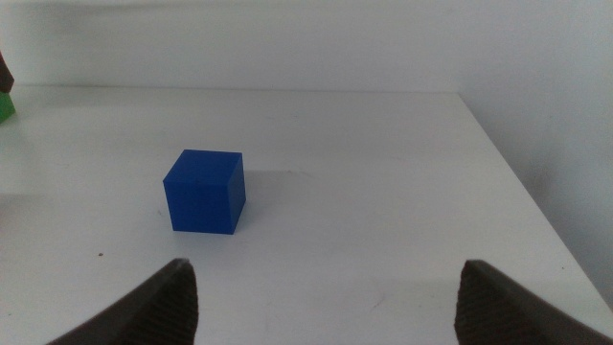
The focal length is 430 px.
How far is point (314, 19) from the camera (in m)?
0.59
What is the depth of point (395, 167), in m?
0.46
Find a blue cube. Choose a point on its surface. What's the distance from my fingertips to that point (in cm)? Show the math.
Where the fingertips would meet: pixel (326, 291), depth ~ 11.9 cm
Blue cube: pixel (205, 177), depth ~ 34.0 cm
Forward = object depth - fingertip depth = 34.0 - 11.9 = 22.1 cm
Right of the fingertips ~ -8.2 cm
Down from the fingertips ~ -3.0 cm
Distance = sqrt(forward**2 + right**2 + down**2) = sqrt(22.1**2 + (-8.2)**2 + (-3.0)**2) = 23.8 cm
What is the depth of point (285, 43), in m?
0.60
